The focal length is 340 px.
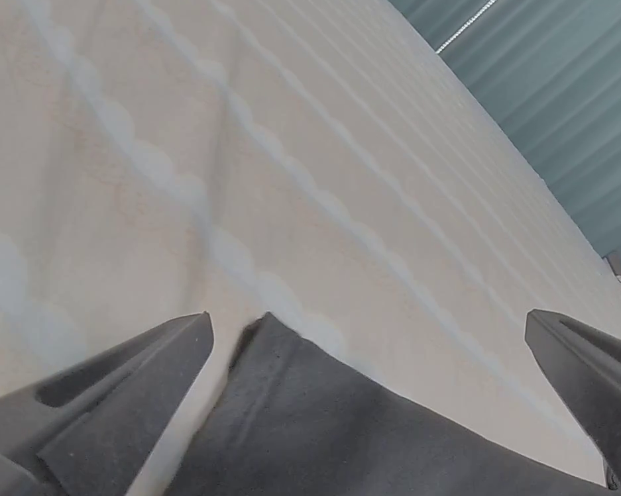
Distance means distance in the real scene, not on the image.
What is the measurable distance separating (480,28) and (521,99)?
33.2 centimetres

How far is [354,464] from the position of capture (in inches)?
5.14

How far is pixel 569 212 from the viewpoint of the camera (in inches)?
50.95

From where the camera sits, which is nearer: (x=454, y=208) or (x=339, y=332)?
(x=339, y=332)

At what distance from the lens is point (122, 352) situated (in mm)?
79

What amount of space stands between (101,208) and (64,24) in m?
0.11

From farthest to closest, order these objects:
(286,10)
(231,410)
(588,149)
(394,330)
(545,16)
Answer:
(588,149)
(545,16)
(286,10)
(394,330)
(231,410)

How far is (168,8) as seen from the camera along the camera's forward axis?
19.7cm

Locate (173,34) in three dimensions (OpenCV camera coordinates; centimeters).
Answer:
(-9.5, -13.1, 19.0)

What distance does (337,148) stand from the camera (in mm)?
250

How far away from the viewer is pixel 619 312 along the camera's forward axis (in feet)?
2.40

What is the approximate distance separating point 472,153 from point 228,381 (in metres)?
0.54

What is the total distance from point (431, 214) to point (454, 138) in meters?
0.27

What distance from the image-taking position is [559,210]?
884 millimetres

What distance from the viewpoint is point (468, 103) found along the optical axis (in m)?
0.80

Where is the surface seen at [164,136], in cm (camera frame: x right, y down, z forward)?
(-7.2, -5.0, 15.7)

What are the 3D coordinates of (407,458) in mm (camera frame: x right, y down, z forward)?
(39, 97, 146)

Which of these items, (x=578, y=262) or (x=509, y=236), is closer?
(x=509, y=236)

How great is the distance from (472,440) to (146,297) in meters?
0.18

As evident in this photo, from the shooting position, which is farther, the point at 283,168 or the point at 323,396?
the point at 283,168

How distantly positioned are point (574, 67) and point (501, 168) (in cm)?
86.5

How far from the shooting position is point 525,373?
0.26m

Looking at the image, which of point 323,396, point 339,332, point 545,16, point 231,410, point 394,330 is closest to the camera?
point 231,410
